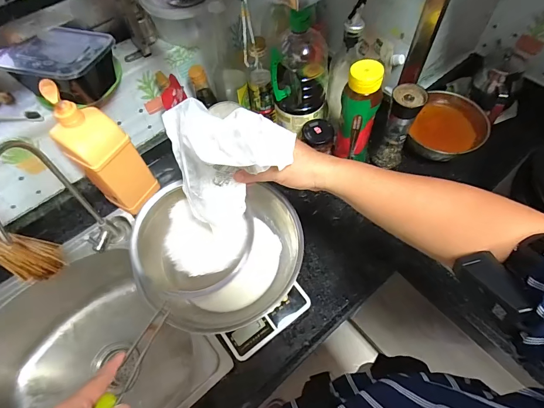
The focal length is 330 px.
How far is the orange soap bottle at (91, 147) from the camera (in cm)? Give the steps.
Edge pixels: (38, 84), (149, 199)
True span: about 28.3 cm
Span in pixels = sqrt((149 - 38)^2 + (199 - 84)^2) = 160 px
Distance from the camera = focal length * true span / span in pixels = 330 * 28.3 / 160 = 58.4 cm
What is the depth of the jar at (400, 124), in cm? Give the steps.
Edge pixels: (414, 83), (386, 169)
True span: about 17.8 cm
Span in pixels = sqrt((414 - 386)^2 + (169 - 83)^2) = 90 px
Distance from the camera = focal length * true span / span in pixels = 330 * 17.8 / 90 = 65.3 cm
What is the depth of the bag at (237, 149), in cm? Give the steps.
Edge pixels: (167, 135), (296, 135)
True span: about 15.4 cm
Span in pixels = 296 - 167 = 129 px
Distance from the camera = focal length * true span / span in pixels = 330 * 15.4 / 129 = 39.4 cm
